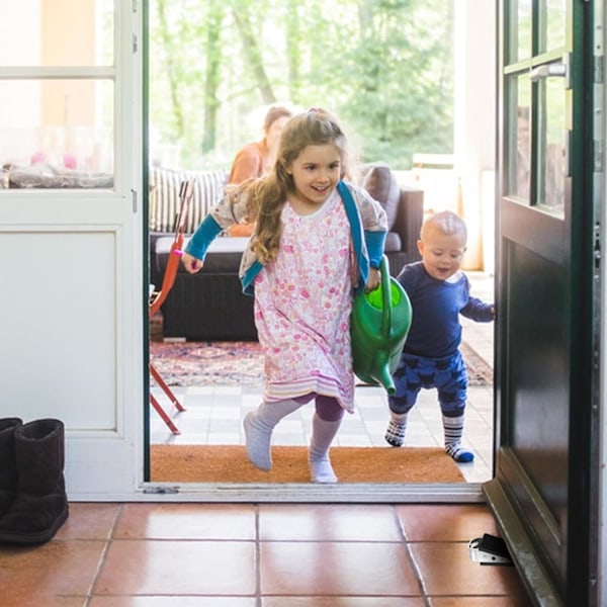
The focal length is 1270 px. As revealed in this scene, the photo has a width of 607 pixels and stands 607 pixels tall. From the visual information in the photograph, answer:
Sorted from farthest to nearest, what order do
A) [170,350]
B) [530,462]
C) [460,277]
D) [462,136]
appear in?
[462,136] → [170,350] → [460,277] → [530,462]

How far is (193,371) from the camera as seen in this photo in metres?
6.02

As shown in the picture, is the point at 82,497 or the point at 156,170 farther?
the point at 156,170

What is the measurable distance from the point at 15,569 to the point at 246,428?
3.41 feet

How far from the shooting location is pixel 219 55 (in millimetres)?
11172

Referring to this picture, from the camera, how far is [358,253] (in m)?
3.88

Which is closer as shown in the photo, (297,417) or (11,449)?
(11,449)

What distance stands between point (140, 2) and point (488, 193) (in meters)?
6.51

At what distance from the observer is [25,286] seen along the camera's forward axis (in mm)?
3705

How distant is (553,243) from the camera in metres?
2.83

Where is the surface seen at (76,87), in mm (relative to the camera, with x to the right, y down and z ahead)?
(-652, -620, 3639)

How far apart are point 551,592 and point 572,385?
1.69 feet

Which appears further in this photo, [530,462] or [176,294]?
[176,294]

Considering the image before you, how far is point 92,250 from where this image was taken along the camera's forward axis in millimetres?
3691

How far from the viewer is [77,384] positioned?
3729 mm

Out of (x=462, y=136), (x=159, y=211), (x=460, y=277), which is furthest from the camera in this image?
(x=462, y=136)

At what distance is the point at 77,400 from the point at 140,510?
0.37m

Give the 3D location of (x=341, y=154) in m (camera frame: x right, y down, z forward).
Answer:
(0.12, -0.46, 3.87)

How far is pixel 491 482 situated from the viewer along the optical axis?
3729mm

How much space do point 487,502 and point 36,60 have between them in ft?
6.00

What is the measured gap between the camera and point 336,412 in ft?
13.0

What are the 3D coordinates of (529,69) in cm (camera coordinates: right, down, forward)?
(58, -60, 325)

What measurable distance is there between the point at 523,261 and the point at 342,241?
2.43 ft
